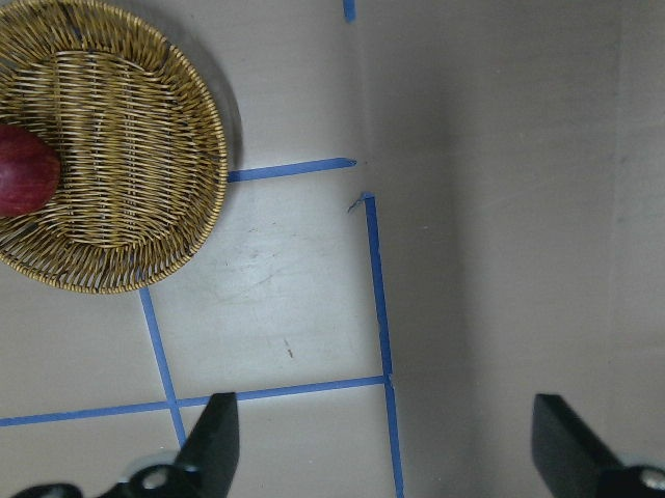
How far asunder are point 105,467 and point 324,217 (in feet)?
1.305

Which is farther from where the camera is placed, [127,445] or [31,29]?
[127,445]

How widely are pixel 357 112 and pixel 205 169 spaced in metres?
0.150

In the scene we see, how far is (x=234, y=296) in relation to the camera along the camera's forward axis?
50.2cm

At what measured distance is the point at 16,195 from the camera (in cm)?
39.4

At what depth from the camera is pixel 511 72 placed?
0.438 metres

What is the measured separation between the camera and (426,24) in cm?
42.5

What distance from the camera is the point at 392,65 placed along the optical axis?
1.427 ft

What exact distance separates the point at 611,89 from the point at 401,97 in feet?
0.633

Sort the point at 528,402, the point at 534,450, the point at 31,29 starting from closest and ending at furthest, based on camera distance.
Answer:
the point at 534,450, the point at 31,29, the point at 528,402

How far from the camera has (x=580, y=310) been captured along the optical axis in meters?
0.513

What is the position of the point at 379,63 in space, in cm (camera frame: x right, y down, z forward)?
(3.4, -16.6, 43.4)

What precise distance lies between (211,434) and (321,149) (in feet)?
1.207

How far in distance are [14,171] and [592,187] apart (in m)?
0.513

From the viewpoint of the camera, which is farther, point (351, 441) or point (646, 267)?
point (351, 441)

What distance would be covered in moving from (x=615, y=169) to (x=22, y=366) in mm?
645

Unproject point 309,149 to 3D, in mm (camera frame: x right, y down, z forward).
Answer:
(-30, -93, 457)

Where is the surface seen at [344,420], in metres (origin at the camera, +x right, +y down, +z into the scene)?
(0.003, 0.196, 0.550)

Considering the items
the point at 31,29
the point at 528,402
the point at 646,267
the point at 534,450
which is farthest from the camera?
the point at 528,402

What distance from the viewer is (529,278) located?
0.500 meters

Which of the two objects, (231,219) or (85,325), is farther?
(85,325)

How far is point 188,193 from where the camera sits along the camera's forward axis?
18.03 inches

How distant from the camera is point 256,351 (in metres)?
0.522
